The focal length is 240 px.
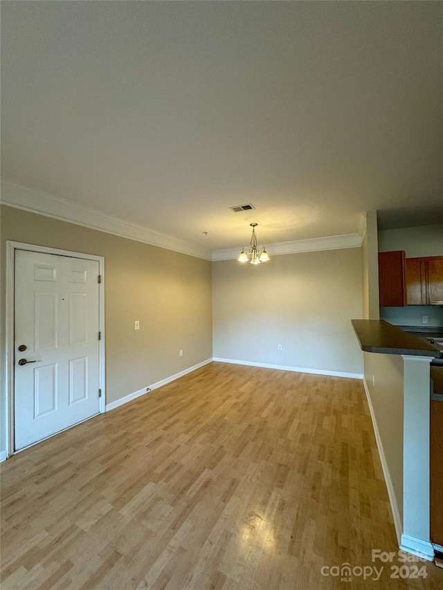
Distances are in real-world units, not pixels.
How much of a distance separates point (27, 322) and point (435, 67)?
12.0 feet

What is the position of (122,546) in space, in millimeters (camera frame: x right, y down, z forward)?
(-616, 1568, 1474)

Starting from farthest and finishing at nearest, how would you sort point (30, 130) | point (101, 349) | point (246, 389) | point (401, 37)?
1. point (246, 389)
2. point (101, 349)
3. point (30, 130)
4. point (401, 37)

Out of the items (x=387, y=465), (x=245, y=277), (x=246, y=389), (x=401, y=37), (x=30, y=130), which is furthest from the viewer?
(x=245, y=277)

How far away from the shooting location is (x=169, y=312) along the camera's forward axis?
177 inches

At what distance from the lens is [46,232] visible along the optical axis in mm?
2660

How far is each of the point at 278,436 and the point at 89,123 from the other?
3.31 metres

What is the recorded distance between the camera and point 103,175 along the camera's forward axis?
2.19 meters

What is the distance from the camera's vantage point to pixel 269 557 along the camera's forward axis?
140 centimetres

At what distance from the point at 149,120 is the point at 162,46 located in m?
0.49

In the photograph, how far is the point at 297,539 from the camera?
1.51 metres

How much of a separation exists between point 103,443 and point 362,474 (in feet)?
8.39

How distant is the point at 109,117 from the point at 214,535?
2.76m

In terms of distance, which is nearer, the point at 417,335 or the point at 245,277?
the point at 417,335

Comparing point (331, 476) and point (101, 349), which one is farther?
point (101, 349)

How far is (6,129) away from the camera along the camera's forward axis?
5.15 feet

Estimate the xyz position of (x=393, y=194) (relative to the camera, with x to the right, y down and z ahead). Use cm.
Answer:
(193, -113, 265)

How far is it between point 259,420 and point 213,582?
1.82m

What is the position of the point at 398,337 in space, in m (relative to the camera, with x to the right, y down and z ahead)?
(1.28, 0.31, 1.71)

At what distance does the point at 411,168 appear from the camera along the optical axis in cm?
213

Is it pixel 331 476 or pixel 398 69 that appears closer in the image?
pixel 398 69

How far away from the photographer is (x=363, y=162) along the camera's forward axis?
6.64 ft

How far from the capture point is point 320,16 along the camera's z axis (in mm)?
948
